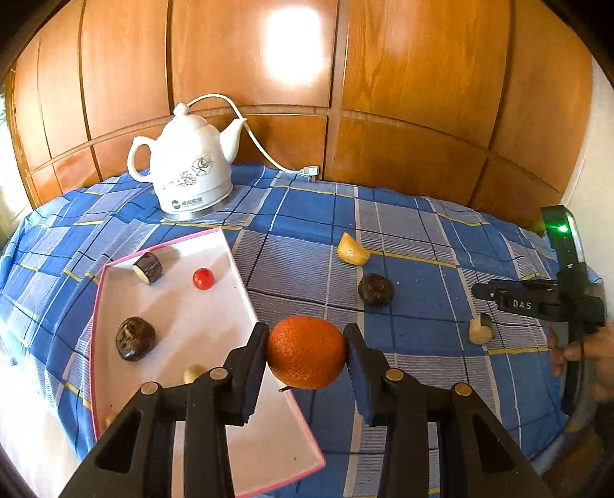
> Between the yellow wedge at (352, 250) and the wooden panel wall at (384, 96), what's the distance?
~0.339 m
> Find the distance between the yellow wedge at (352, 250) and the camera.
Its depth is about 0.300 m.
> Which has the larger distance to the camera, the wooden panel wall at (384, 96) or the red cherry tomato at (202, 279)?
The wooden panel wall is farther.
> So how much further back is the blue checked cloth at (422, 238) than the dark round fruit at (376, 290), then?
The gap is 0.116 m.
> Estimate how far the red cherry tomato at (202, 279) lies from the white kettle at (192, 169) in the physical scene.
Straight line: 0.189 m.
> Can you tell how far the white kettle at (192, 169) is from the camera?
Depth: 0.315 m.
> Out of point (500, 259) and point (248, 273), which one is the farther away?
Point (500, 259) is farther.
> Distance between the blue checked cloth at (422, 238) and the dark round fruit at (376, 290) please
Straight line: 0.186 m.
